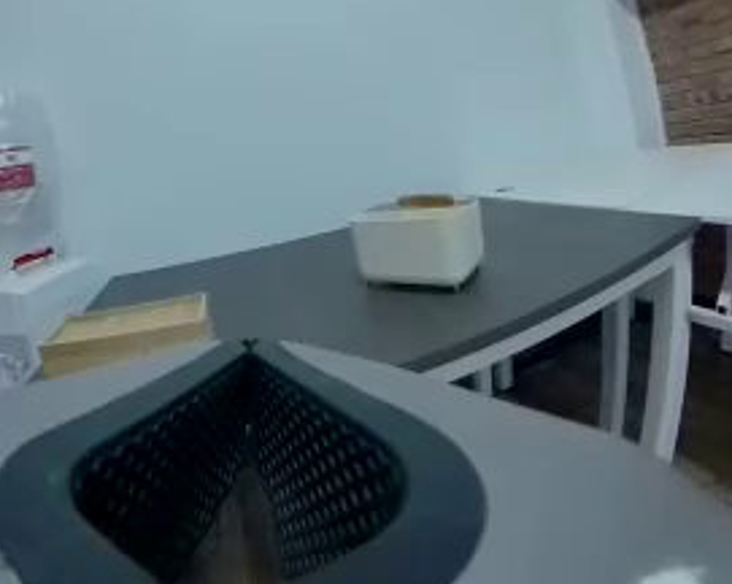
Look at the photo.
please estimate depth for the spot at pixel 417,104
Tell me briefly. Depth: 1169 mm.
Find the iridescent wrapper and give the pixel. I don't see an iridescent wrapper.
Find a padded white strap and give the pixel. I'd need a view that shows the padded white strap, and this one doesn't.
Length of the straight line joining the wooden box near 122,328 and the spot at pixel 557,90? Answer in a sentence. The distance is about 1523 mm.
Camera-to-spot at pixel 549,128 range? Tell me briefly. About 1372 mm.
